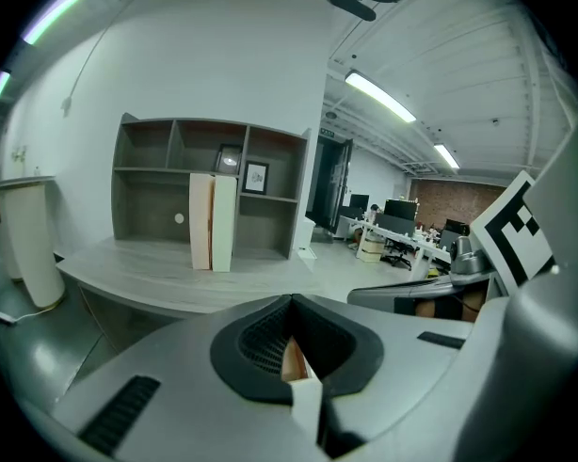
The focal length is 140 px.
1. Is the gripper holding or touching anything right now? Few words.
Nothing that I can clearly see.
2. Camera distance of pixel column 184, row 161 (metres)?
Close to 0.527 meters.
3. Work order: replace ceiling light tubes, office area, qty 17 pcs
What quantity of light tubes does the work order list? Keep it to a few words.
17 pcs
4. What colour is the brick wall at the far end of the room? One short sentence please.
The brick wall is brown.
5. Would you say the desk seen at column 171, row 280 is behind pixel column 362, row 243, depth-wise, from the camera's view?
no
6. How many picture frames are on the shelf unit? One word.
Two
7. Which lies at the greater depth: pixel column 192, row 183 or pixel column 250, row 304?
I think pixel column 192, row 183.
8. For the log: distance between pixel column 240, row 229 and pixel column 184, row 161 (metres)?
Roughly 0.429 meters.
